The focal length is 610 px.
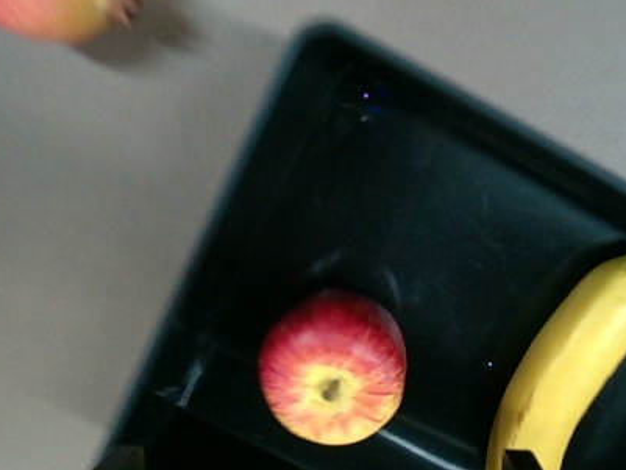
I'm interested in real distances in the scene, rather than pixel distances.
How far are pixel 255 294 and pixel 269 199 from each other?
56 mm

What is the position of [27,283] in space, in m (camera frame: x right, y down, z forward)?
(-0.163, 0.028, 0.359)

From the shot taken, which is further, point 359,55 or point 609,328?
point 609,328

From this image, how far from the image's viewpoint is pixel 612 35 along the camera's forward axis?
28.4cm

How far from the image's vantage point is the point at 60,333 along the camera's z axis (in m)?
0.364

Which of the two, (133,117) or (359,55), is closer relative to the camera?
(359,55)

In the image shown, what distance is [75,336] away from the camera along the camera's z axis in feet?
1.192

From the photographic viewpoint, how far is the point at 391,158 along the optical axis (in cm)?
31.2

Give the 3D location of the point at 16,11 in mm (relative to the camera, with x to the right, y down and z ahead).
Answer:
(-120, -91, 258)

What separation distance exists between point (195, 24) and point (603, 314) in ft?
0.811

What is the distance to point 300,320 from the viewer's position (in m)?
0.277

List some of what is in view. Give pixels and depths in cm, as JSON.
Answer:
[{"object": "apple", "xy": [333, 366], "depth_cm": 27.0}]

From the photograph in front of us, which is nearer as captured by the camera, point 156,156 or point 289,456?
point 156,156

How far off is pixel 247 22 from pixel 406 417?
0.767 feet

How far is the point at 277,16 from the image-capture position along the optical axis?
0.304 metres

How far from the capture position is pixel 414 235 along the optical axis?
321mm

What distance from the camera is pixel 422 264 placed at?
324 millimetres

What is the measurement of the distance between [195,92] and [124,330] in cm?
14.3
